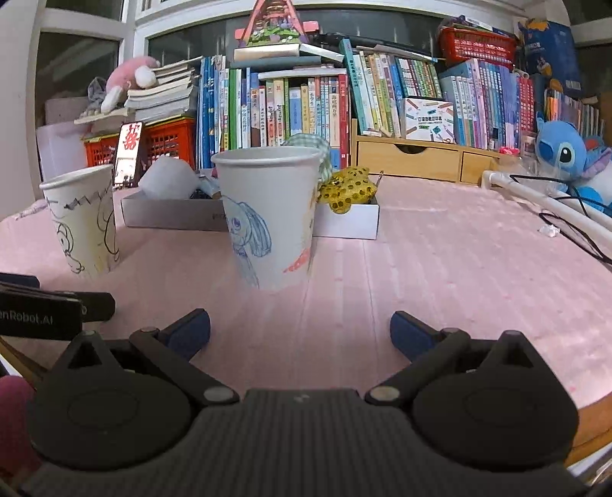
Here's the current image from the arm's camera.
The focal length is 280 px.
Measured from the camera, is the blue dog drawing at (259, 234) farther than the shallow grey-white box at (344, 220)? Write 1 for yes and 0 for no.
=> 0
From this vantage point, how far off is the surface at (109, 94)? (Unit: cm) Leave out the unit.
=> 51.5
How distant is the shallow grey-white box at (344, 220) from the surface at (379, 290)? (Unit: cm) Leave out the unit.
=> 9.3
In terms of distance to the camera, which is greater: the surface at (493, 317) or the surface at (401, 291)?
=> surface at (401, 291)
Seen from the camera, which is farther off, the surface at (122, 149) or the surface at (379, 290)?
=> surface at (122, 149)
